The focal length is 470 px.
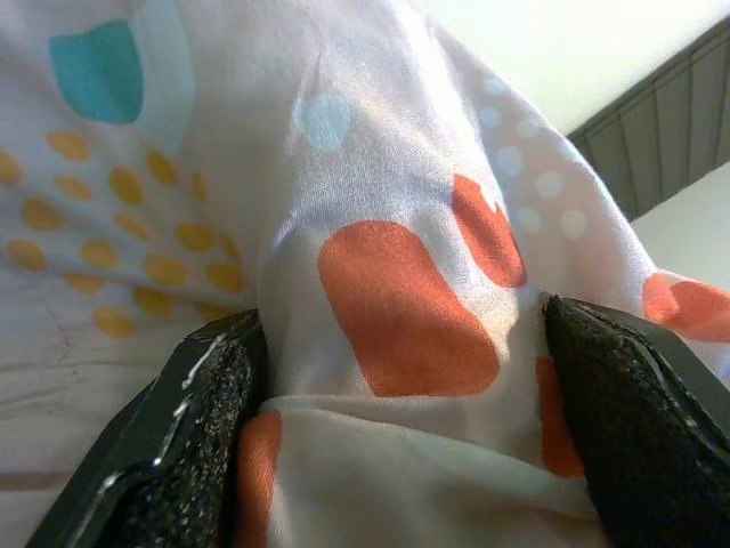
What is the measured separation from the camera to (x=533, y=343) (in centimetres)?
9.7

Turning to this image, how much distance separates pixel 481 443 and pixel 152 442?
0.052 metres

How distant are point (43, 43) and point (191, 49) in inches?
1.20

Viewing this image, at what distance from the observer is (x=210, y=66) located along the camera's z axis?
0.095 meters

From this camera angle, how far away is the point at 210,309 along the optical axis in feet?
0.349

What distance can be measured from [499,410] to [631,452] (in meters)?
0.021

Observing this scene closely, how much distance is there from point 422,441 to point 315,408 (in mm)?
18

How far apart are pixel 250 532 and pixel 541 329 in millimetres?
70

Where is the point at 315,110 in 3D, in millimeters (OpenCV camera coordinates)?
(-10, -34, 94)

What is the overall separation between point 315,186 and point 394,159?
0.67 inches

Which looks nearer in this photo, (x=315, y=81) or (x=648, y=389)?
(x=648, y=389)

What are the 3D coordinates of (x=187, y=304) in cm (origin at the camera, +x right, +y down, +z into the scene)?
(-4.0, 0.7, 10.5)

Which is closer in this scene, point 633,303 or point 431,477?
point 431,477

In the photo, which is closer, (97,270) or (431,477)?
(431,477)

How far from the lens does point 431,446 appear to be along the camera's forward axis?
72mm

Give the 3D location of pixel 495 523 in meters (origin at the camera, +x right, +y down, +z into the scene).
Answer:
(0.021, 0.040, 0.074)

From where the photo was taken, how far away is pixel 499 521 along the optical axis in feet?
0.244

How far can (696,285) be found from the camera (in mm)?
110

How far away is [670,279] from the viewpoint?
111mm

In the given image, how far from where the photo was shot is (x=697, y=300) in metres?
0.108

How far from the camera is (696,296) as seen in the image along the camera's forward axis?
0.109 m
